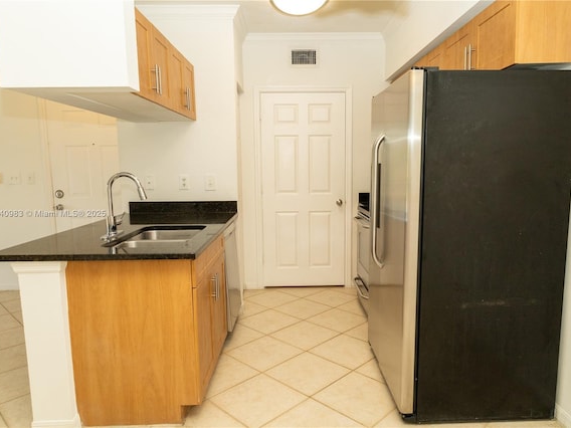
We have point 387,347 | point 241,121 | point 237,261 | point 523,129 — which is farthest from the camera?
point 241,121

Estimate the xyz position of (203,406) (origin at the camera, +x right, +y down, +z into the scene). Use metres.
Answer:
(-0.44, 1.03, 2.12)

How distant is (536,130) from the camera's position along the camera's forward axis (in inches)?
68.9

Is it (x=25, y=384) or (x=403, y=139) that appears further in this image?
(x=25, y=384)

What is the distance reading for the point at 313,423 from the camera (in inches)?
77.3

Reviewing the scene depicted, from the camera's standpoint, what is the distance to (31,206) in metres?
4.01

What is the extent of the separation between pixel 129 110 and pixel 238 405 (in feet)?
6.19

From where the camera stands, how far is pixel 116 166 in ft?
12.9

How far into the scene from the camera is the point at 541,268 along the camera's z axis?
5.97 ft

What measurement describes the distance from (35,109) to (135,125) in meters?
1.40

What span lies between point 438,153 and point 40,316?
1967 mm

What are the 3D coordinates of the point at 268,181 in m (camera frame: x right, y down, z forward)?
(-0.17, -0.33, 3.98)

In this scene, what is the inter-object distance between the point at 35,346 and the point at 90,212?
237 cm

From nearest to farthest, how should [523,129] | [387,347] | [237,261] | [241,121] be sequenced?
[523,129], [387,347], [237,261], [241,121]

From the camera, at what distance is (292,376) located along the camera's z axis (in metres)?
2.40

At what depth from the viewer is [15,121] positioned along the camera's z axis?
12.9ft

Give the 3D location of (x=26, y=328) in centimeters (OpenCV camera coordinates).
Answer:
(-119, 52, 184)

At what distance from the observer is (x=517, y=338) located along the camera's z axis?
1.86 m

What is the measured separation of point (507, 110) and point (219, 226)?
1739 mm

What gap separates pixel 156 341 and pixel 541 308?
72.9 inches

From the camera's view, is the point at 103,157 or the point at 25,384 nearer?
the point at 25,384

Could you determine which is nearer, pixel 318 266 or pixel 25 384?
pixel 25 384

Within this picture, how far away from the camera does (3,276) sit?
162 inches
